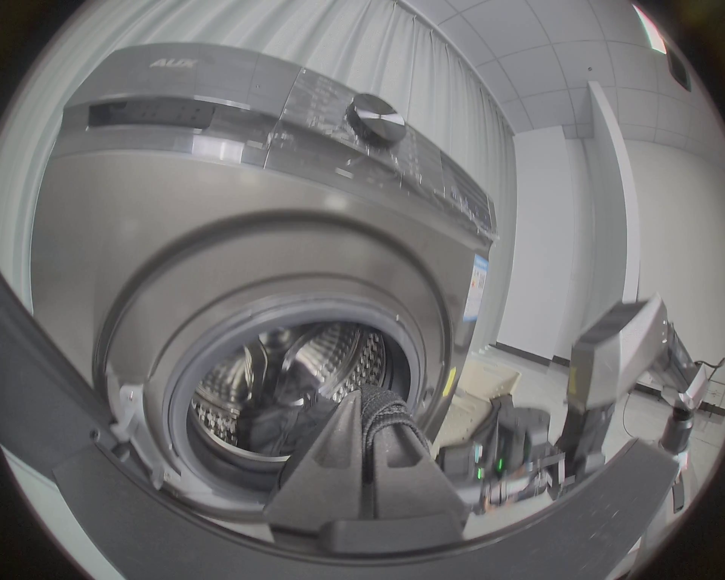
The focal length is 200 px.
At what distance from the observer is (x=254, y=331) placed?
0.140 m

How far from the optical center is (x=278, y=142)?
0.115 meters

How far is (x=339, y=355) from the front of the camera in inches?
22.15

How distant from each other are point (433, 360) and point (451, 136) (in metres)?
1.471

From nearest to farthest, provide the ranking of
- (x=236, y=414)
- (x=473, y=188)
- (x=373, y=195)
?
(x=373, y=195) → (x=473, y=188) → (x=236, y=414)

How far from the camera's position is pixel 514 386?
60.2cm

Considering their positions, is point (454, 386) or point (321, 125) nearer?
point (321, 125)

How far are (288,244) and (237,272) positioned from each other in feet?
0.149

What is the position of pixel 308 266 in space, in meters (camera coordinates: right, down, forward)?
(-0.046, -0.019, 0.163)

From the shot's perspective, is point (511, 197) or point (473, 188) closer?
point (473, 188)

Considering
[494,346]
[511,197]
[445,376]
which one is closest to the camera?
[445,376]

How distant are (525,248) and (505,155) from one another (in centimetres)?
111.2

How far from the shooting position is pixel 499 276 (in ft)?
5.833

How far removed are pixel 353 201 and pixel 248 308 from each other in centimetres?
12.3

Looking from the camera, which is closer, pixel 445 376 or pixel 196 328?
pixel 196 328

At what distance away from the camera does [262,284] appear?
0.145 m

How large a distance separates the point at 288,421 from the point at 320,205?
40.6cm

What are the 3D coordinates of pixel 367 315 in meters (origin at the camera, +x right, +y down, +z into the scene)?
(0.005, 0.026, 0.194)

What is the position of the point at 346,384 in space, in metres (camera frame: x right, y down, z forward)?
(-0.046, 0.279, 0.539)

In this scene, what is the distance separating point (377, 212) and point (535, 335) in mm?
2590

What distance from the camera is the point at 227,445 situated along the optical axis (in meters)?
0.204

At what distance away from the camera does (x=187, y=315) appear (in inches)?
4.56

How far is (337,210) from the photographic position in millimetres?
153
